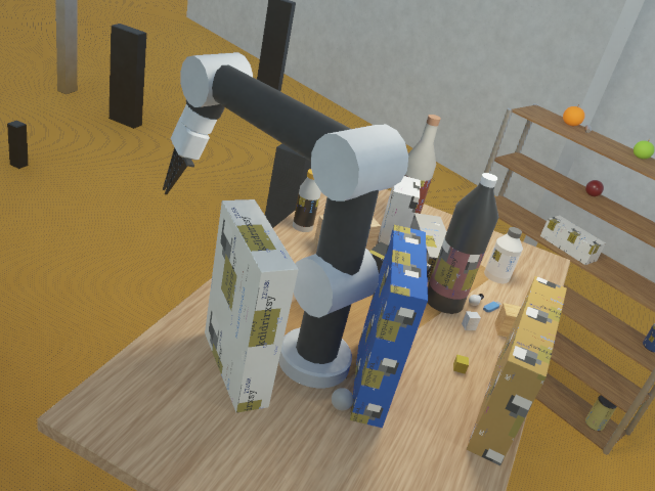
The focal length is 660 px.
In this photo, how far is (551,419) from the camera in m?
2.398

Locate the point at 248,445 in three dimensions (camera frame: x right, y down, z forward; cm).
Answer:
(-12.4, 31.2, 101.9)

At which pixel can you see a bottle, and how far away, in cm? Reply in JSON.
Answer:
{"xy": [306, 205], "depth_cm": 155.2}

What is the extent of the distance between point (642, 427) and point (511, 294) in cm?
130.3

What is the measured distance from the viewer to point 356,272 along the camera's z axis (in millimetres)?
1072

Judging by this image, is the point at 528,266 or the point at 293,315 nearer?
the point at 293,315

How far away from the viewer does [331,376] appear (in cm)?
114.3

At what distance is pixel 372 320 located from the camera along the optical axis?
1.128 metres

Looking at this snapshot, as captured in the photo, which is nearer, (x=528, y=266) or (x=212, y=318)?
(x=212, y=318)

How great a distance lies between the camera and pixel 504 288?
5.112 ft

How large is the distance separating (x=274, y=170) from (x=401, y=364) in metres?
1.622

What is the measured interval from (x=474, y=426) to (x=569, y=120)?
1.410m

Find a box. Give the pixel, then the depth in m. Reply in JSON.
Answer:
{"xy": [390, 325], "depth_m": 0.996}

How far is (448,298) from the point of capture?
1.406 m

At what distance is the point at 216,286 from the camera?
3.696 feet

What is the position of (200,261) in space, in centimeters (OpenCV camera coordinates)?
(-54.3, 6.8, 278.0)

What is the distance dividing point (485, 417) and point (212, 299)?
0.500 metres

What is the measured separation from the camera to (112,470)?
3.116ft

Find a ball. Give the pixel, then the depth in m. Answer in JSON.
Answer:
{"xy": [342, 399], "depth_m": 1.101}

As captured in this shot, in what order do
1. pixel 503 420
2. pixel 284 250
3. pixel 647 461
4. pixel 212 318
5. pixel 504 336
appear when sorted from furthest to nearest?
pixel 647 461 → pixel 504 336 → pixel 212 318 → pixel 503 420 → pixel 284 250
